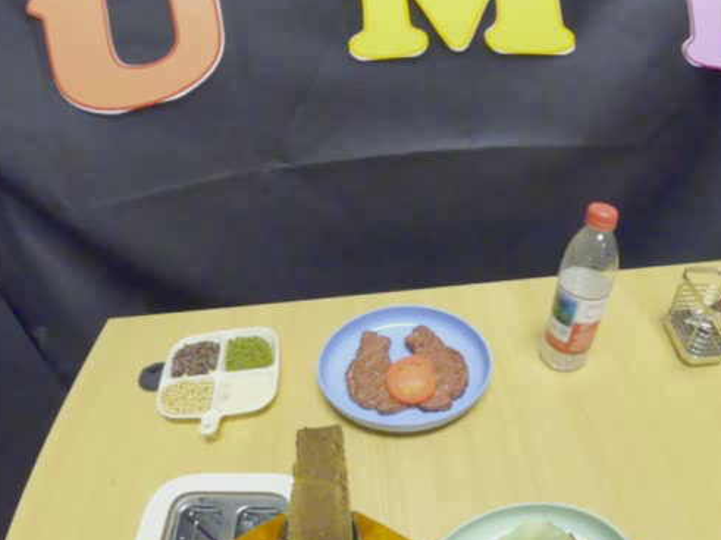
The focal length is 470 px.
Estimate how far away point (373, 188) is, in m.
0.72
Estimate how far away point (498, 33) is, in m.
0.56
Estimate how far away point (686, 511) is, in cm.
32.9
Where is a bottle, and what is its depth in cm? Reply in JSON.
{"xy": [589, 263], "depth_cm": 43.7}
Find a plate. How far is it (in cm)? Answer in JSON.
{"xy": [394, 319], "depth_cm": 62.7}
